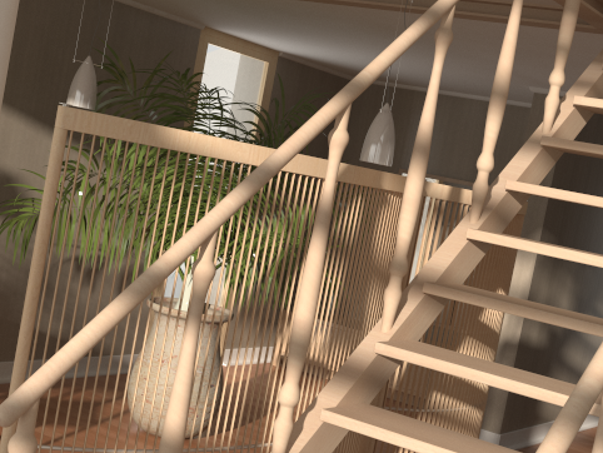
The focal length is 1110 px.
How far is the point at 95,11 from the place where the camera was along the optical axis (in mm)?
6860

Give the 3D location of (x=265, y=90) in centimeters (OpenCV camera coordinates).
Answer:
(-26, -101, 834)

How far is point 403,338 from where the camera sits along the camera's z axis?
3.12m

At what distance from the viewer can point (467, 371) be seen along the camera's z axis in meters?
2.83

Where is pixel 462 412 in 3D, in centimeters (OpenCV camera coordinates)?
(58, 67, 398)

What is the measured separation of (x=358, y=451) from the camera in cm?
348

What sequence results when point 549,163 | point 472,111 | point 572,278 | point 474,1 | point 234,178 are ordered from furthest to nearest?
1. point 472,111
2. point 572,278
3. point 234,178
4. point 474,1
5. point 549,163

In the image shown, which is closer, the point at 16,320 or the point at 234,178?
the point at 234,178

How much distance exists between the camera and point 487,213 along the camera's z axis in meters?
3.44

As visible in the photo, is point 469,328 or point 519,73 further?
point 519,73

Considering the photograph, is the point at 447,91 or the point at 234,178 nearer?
the point at 234,178

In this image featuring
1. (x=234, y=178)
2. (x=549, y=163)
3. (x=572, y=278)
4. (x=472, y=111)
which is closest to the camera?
(x=549, y=163)

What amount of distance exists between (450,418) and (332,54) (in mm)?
4297

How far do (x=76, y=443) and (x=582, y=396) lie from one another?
441cm

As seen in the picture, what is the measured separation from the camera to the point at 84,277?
7.18m

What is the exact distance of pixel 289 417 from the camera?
108 inches

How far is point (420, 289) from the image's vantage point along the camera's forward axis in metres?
3.20

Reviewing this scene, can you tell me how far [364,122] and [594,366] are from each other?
295 inches

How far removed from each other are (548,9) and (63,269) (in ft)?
11.9

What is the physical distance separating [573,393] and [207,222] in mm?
927

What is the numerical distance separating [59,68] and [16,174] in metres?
0.68

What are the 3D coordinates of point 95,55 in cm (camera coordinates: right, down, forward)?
(-124, -103, 692)

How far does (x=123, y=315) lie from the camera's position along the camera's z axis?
7.18 ft
